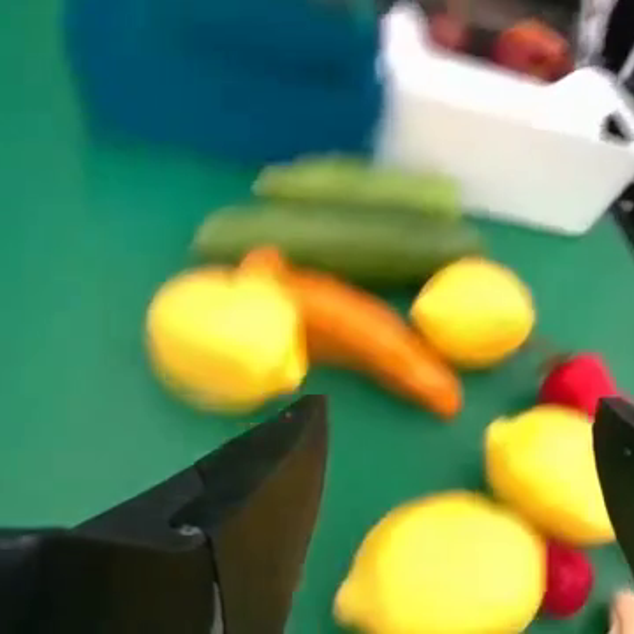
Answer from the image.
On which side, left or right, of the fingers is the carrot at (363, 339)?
left

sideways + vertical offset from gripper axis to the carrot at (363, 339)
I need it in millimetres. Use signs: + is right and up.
[-25, -38]

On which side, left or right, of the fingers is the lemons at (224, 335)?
left

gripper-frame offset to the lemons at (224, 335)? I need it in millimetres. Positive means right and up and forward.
[-75, -22, 104]

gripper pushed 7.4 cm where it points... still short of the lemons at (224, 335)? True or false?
True.

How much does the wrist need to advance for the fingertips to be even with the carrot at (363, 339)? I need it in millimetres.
140

